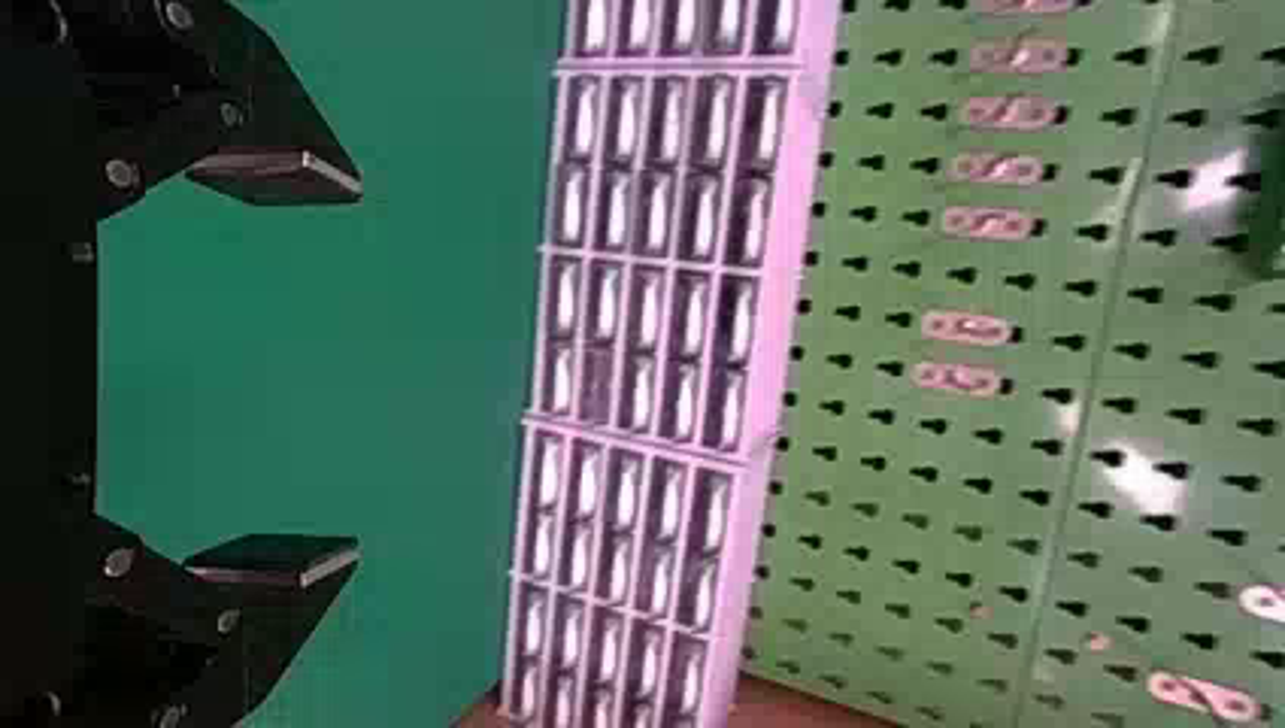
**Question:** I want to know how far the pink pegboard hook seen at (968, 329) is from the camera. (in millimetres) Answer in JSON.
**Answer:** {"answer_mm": 626}

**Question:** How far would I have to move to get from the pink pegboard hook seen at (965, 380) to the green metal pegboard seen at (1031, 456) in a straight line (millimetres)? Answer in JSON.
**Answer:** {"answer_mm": 93}

